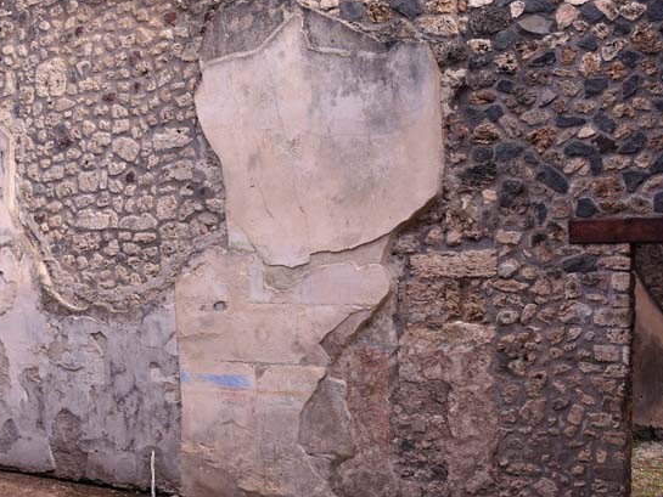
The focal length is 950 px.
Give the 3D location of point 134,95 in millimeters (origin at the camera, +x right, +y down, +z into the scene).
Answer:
(-1265, -983, 6139)

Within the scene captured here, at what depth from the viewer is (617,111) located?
16.2ft

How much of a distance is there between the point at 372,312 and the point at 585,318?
46.6 inches

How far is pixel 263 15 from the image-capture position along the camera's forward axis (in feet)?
18.8

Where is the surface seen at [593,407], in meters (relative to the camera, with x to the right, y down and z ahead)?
(1.35, 0.82, 4.89)

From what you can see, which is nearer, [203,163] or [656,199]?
[656,199]

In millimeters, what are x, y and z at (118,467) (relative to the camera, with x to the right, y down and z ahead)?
(-1386, 1426, 6165)

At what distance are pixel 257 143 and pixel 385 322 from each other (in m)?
1.34

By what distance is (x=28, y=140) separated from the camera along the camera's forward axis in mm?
6519

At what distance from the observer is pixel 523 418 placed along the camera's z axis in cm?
503

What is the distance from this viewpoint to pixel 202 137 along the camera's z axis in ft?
19.4

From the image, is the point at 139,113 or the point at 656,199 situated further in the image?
the point at 139,113

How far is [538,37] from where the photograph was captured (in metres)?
5.08

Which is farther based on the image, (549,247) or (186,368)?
(186,368)

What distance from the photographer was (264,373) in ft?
18.7

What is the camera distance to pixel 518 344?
506cm

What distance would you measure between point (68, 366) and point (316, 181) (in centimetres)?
217

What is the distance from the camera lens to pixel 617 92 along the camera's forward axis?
492cm

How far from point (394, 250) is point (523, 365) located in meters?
0.96

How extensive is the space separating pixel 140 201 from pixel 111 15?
1.23 m

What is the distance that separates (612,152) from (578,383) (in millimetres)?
1209
